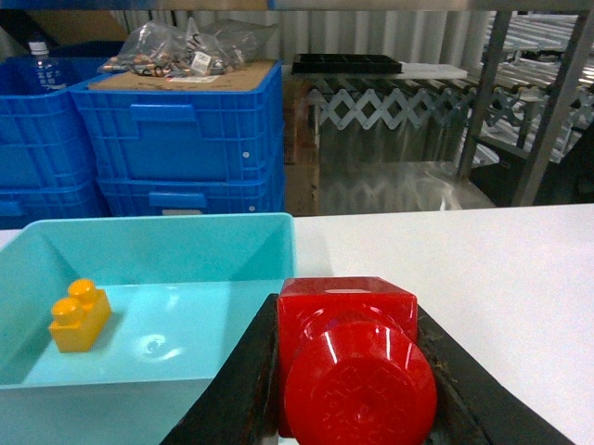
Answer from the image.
Query: Compute the depth of the point at [548, 103] in camera coordinates.
Result: That's 974 mm.
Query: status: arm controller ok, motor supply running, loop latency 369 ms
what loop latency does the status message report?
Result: 369 ms
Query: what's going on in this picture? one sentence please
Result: a gripper with a red piece at its tip is over a white table next to a pale teal tub with a yellow-orange block in it, and blue crates are stacked in the background.
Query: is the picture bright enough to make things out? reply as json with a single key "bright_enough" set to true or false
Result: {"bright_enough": true}
Query: Tell me if the surface at [403, 388] is nearer to the camera than 150 mm.
Result: Yep
Query: Give me the depth of the red block at [349, 357].
Result: It's about 65 mm away.
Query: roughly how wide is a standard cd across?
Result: a standard cd is about 12 centimetres across.
